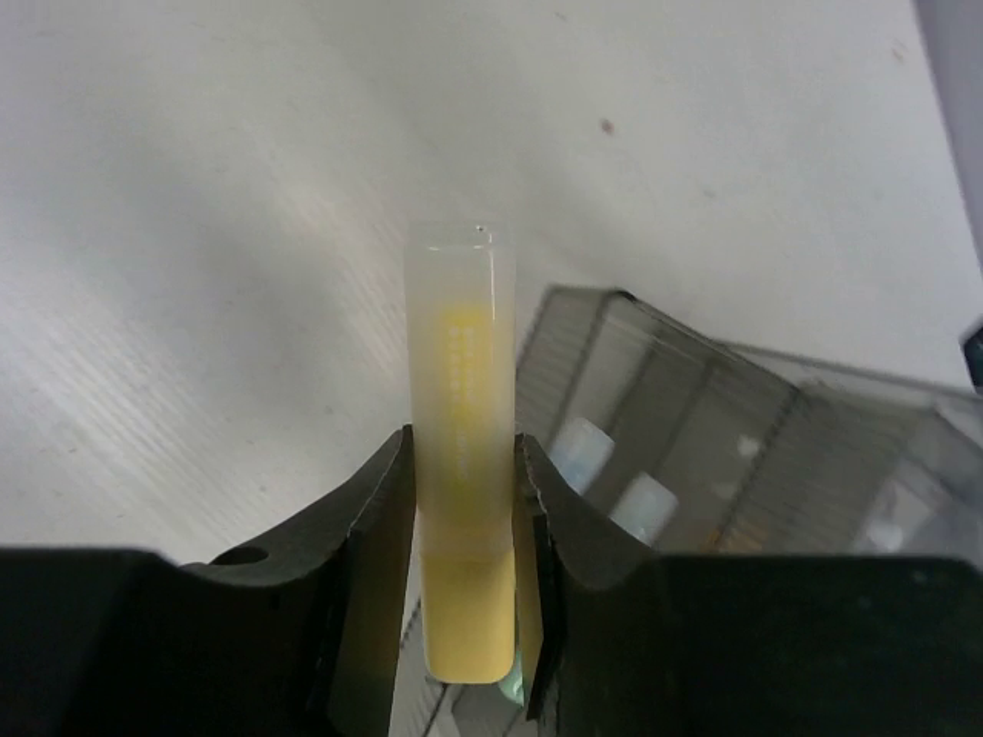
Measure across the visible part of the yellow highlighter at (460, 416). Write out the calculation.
Physical size ≈ 11.2 cm
Edges: (460, 224), (460, 682)
Apparent size = 682 − 224 = 458 px
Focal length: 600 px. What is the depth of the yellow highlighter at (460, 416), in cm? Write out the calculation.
Distance from the camera = focal length × physical size / apparent size = 600 × 11.2 / 458 = 14.7 cm
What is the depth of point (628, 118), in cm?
31.1
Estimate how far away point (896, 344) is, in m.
0.423
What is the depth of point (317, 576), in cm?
6.1
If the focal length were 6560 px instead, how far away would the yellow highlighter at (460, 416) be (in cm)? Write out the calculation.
Distance from the camera = focal length × physical size / apparent size = 6560 × 11.2 / 458 = 160.4 cm
